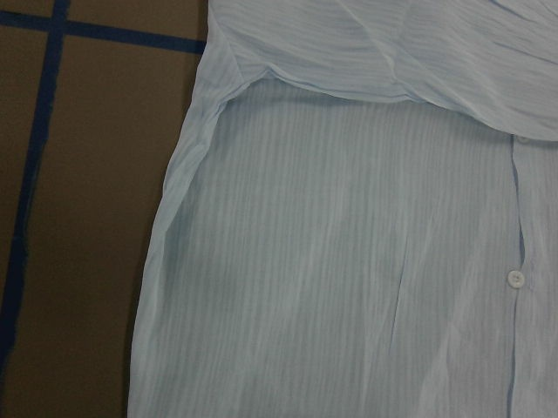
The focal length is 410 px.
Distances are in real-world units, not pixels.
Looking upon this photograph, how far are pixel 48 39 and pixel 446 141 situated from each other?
27.5cm

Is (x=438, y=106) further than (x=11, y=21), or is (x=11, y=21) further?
(x=438, y=106)

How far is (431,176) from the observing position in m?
0.29

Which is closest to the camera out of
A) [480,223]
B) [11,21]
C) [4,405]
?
[4,405]

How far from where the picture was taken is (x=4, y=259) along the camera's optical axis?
0.740ft

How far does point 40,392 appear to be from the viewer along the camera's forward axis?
0.22 m

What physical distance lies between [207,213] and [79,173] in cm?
7.8

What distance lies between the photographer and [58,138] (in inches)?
9.54

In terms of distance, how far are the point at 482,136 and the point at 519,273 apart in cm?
10.4

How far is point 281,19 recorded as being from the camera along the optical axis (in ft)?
0.93

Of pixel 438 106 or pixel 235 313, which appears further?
pixel 438 106

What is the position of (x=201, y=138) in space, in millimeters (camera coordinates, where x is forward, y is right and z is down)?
(259, -49, -47)

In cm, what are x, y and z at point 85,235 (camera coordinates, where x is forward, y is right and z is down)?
(23.6, -11.3, 1.4)

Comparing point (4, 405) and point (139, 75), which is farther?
point (139, 75)

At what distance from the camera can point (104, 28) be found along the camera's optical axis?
0.26m

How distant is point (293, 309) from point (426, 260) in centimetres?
9.9

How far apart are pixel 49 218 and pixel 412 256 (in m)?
0.23

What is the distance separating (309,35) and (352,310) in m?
0.19

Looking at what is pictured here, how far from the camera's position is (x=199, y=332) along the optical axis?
23.9 centimetres

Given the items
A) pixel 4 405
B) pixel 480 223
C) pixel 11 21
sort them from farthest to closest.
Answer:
pixel 480 223 > pixel 11 21 > pixel 4 405

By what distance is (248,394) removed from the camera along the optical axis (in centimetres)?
23.8

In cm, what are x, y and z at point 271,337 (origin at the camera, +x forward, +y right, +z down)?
(24.7, -0.5, 7.7)

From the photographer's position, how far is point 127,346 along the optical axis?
23.1cm
